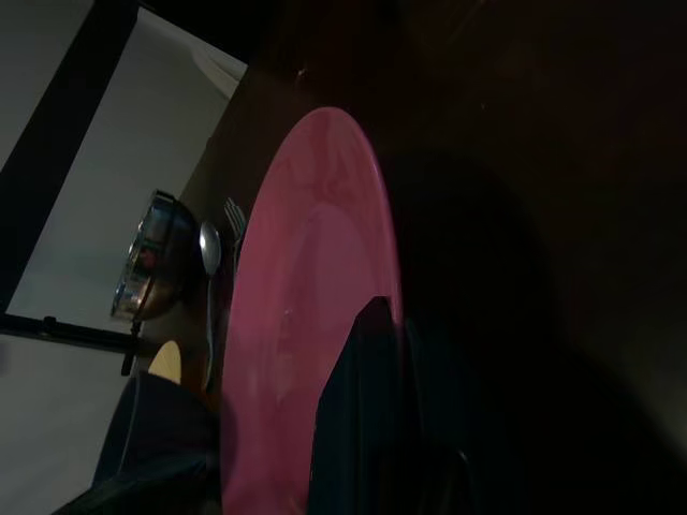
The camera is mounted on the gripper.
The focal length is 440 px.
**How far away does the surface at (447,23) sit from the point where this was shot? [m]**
0.20 m.

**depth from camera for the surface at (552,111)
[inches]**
5 in.

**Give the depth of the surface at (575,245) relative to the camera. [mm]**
113 mm.

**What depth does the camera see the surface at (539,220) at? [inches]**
5 in.

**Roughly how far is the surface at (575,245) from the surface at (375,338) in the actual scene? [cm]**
7 cm.

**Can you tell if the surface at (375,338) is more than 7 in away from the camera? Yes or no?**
No.

